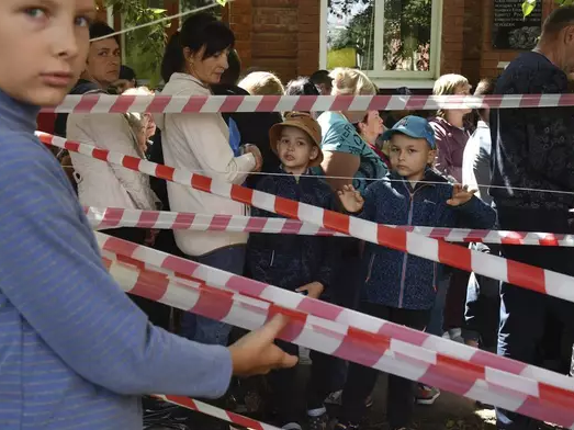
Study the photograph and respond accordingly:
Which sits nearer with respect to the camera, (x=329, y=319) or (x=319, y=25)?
(x=329, y=319)

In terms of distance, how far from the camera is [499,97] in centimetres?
319

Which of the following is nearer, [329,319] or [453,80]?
[329,319]

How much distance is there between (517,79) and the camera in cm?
322

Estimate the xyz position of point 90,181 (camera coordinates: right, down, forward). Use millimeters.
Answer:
(-889, -152, 3532)

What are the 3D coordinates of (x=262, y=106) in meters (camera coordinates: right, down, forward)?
(-0.11, -0.48, 3.49)

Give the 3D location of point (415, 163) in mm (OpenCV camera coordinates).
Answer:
(567, -225, 3468)

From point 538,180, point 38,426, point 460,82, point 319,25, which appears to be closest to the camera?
point 38,426

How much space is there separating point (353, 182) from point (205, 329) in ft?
3.37

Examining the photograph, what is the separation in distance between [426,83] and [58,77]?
319 inches

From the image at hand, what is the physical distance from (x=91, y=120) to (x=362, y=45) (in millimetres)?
5941

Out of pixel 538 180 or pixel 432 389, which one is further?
pixel 432 389

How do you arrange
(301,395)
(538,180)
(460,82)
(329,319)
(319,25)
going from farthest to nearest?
(319,25) → (460,82) → (301,395) → (538,180) → (329,319)

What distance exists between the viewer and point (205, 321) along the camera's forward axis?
3.56m

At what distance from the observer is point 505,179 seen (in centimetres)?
324

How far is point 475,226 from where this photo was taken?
11.3 ft

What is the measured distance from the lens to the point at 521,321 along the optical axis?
3253mm

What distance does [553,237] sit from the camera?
3.14 meters

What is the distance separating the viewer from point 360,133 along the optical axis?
468 centimetres

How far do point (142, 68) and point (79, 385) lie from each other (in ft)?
24.8

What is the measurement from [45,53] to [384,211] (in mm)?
2583

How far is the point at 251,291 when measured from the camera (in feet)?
6.14

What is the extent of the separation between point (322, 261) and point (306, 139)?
57 cm
